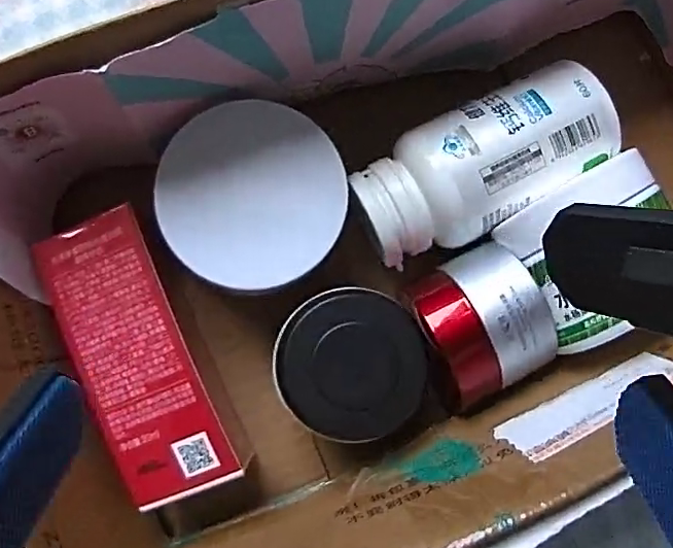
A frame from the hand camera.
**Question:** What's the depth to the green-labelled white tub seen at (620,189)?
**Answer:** Its depth is about 7.9 in.

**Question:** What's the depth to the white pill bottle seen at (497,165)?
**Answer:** Its depth is about 8.5 in.

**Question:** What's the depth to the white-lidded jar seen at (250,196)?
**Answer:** Its depth is about 8.4 in.

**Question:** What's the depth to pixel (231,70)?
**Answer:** Its depth is about 8.0 in.

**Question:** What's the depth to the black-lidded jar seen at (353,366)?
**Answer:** Its depth is about 8.2 in.

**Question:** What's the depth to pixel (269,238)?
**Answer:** Its depth is about 8.4 in.

